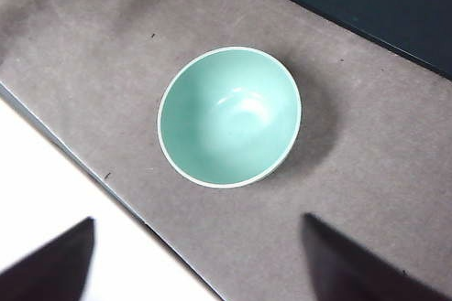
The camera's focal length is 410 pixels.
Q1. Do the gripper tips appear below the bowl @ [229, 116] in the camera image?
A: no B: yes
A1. B

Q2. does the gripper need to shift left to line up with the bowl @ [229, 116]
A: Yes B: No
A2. B

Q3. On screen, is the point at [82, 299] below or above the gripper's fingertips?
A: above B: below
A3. B

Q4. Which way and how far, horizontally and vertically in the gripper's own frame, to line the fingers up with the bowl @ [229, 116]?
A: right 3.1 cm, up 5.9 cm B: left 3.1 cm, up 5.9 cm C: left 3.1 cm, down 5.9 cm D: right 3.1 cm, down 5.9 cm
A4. D

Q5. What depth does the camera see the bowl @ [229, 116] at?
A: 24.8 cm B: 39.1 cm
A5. B

